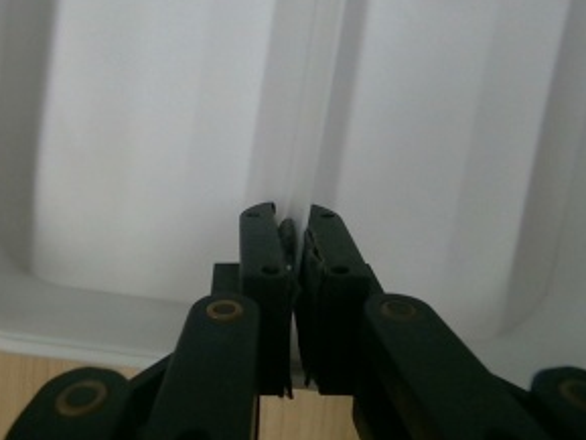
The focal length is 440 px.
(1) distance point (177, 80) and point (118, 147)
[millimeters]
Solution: ~40 millimeters
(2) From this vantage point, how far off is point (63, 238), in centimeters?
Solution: ~19.0 centimeters
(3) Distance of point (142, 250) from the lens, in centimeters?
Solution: ~19.4 centimeters
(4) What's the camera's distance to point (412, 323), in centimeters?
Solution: ~7.3 centimeters
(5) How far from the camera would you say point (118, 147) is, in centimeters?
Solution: ~19.1 centimeters
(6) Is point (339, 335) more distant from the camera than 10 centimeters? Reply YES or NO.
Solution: NO
